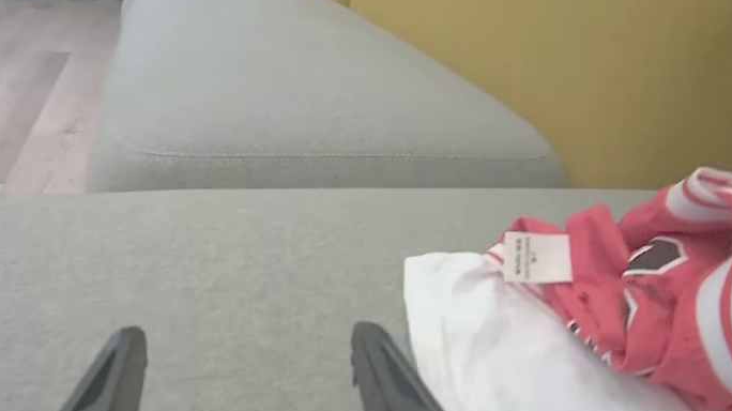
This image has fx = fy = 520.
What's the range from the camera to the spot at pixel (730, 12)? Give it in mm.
603 millimeters
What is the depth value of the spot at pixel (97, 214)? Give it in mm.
318 millimeters
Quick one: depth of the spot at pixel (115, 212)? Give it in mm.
324 millimeters
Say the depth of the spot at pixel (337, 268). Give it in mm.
293 millimeters
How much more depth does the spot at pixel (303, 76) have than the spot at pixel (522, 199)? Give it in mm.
245 millimeters
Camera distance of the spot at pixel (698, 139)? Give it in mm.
653 millimeters
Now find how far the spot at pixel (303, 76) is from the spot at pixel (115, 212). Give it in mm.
402 millimeters
